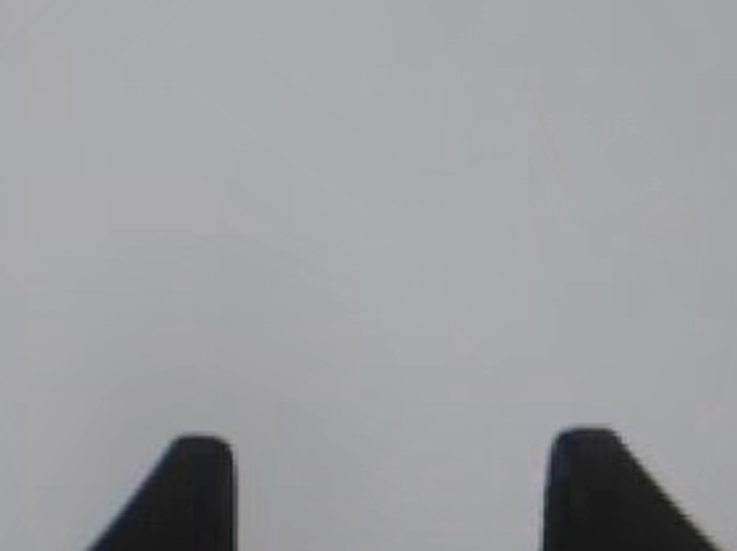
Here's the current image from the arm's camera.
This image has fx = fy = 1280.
Work out how far the spot at pixel (675, 14) is from the camera's viewpoint. (Unit: millimetres) Don't use digits.
five hundred thirty-eight millimetres

Work out how far the spot at pixel (103, 463) is from the camera's viewpoint. (Unit: millimetres) Don't use digits.
four hundred six millimetres

Work out how far the spot at pixel (48, 9) is from the camera's viewpoint. (Unit: millimetres) Don't use digits.
five hundred fifty-four millimetres

Work out how far the spot at pixel (605, 131) is from the camera's viewpoint. (Unit: millimetres) Don't use digits.
four hundred ninety-three millimetres

